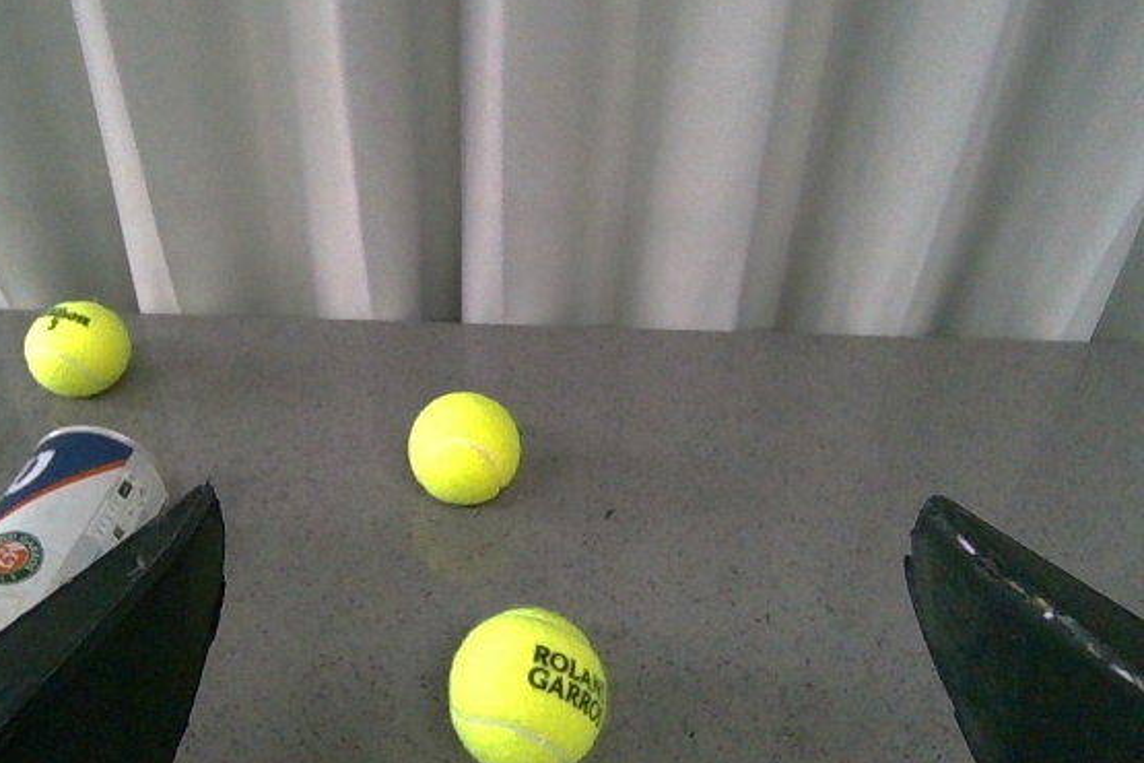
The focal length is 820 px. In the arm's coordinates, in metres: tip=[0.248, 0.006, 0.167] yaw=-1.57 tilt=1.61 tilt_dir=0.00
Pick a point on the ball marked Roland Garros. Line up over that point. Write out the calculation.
Ball marked Roland Garros: pixel (530, 693)
Where the gripper would land: below the image
Offset right in the image: about 0.004 m
Offset up in the image: about 0.147 m
Image right, in the arm's axes = (cos(yaw), sin(yaw)) = (cos(-1.57), sin(-1.57)) = (0.001, -1.000)
Image up, in the arm's axes = (-sin(yaw), cos(yaw)) = (1.000, 0.001)
Move = offset right * image right + offset up * image up = 0.004 * (0.001, -1.000) + 0.147 * (1.000, 0.001) = (0.147, -0.004) m
Target = tip + move = (0.248, 0.006) + (0.147, -0.004) = (0.395, 0.002) m
Length of the move = sqrt(0.147^2 + (-0.004)^2) = 0.147 m
Lined up before moving (within 0.02 m)? 0.147 >= 0.02, so no
